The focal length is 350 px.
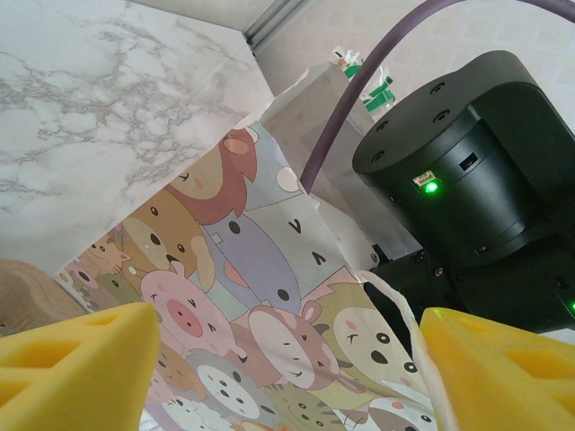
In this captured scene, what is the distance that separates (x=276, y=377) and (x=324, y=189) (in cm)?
12.8

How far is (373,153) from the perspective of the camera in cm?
14.5

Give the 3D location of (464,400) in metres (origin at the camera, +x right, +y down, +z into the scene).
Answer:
(0.037, 0.039, 0.072)

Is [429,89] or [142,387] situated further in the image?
[429,89]

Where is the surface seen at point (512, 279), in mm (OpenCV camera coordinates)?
(96, 28, 148)

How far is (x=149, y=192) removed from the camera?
39.9 centimetres

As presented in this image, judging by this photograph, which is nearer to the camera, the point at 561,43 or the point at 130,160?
the point at 130,160

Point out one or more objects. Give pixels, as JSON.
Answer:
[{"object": "white handle cord", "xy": [403, 306]}]

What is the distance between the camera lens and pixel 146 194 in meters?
0.395

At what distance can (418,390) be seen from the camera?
0.482ft

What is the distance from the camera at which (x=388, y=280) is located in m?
0.194

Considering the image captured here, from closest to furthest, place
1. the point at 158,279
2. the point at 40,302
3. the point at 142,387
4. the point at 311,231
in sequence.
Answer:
1. the point at 142,387
2. the point at 311,231
3. the point at 158,279
4. the point at 40,302

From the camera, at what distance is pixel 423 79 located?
60.9 centimetres

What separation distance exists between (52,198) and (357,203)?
27.5cm

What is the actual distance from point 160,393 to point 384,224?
0.217m

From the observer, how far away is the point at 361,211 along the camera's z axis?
0.247 metres

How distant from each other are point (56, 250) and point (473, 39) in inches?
25.22

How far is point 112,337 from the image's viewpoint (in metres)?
0.073
